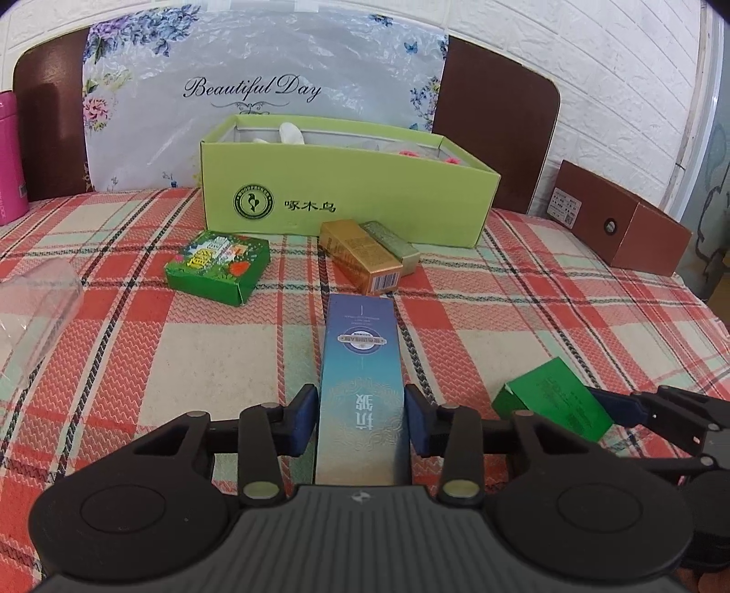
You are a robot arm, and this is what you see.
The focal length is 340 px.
Question: The brown box at (624, 224): how much farther than the gold box at (360, 259)? Tell me briefly.
Answer: Approximately 12 cm.

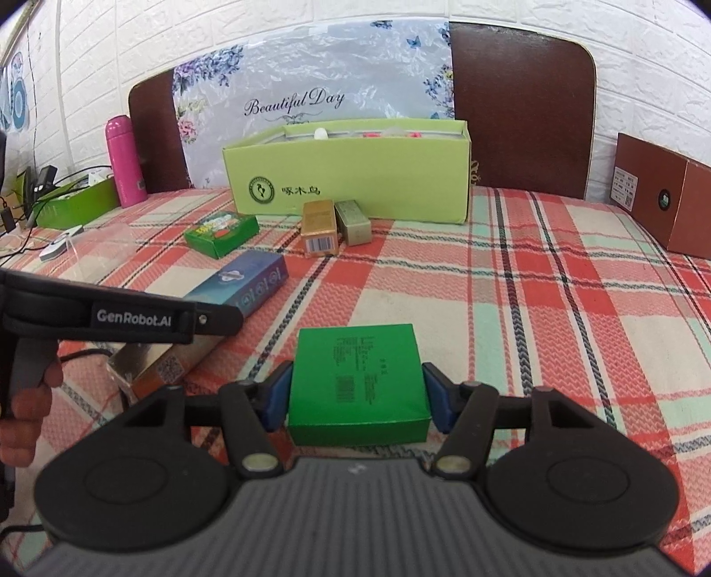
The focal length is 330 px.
Question: The pink bottle at (126, 162): how much farther than the plain green box at (358, 377)? Tell me briefly.
Answer: Approximately 39 cm.

